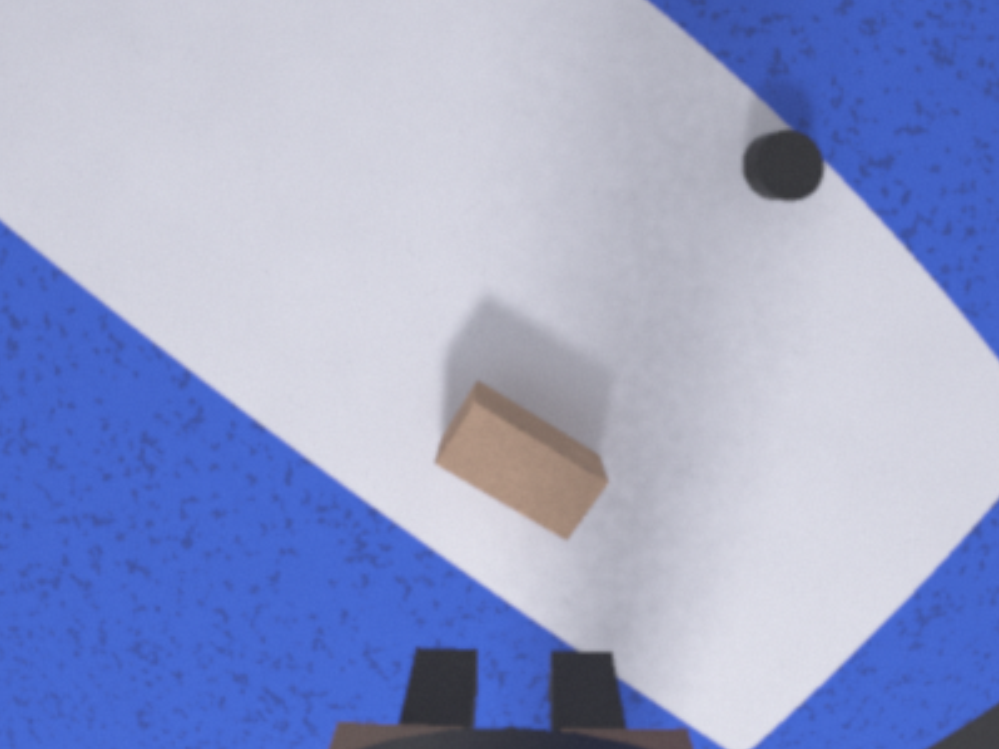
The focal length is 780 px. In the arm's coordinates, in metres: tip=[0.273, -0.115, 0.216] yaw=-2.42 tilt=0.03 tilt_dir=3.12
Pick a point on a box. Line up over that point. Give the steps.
Box: at (522, 462)
Where the gripper would land: (510, 450)
Error right in the image ≈ 0.005 m
Error up in the image ≈ -0.005 m
Image right, in the arm's axes = (cos(yaw), sin(yaw)) = (cos(-2.42), sin(-2.42)) = (-0.751, -0.661)
Image up, in the arm's axes = (-sin(yaw), cos(yaw)) = (0.661, -0.751)
Move = error right * image right + error up * image up = 0.005 * (-0.751, -0.661) + (-0.005) * (0.661, -0.751) = (-0.007, 0.000) m
Goal = tip + move = (0.273, -0.115) + (-0.007, 0.000) = (0.266, -0.115) m
Length of the move = sqrt((-0.007)^2 + 0.000^2) = 0.007 m
Lined up to begin with (within 0.02 m)? 0.007 < 0.02, so yes
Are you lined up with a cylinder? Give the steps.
Cylinder: at (782, 166)
Where the gripper would land: (510, 450)
Error right in the image ≈ 0.111 m
Error up in the image ≈ 0.121 m
Image right, in the arm's axes = (cos(yaw), sin(yaw)) = (cos(-2.42), sin(-2.42)) = (-0.751, -0.661)
Image up, in the arm's axes = (-sin(yaw), cos(yaw)) = (0.661, -0.751)
Move = error right * image right + error up * image up = 0.111 * (-0.751, -0.661) + 0.121 * (0.661, -0.751) = (-0.003, -0.164) m
Goal = tip + move = (0.273, -0.115) + (-0.003, -0.164) = (0.270, -0.279) m
Length of the move = sqrt((-0.003)^2 + (-0.164)^2) = 0.164 m
Lined up (within 0.02 m)? 0.164 >= 0.02, so no
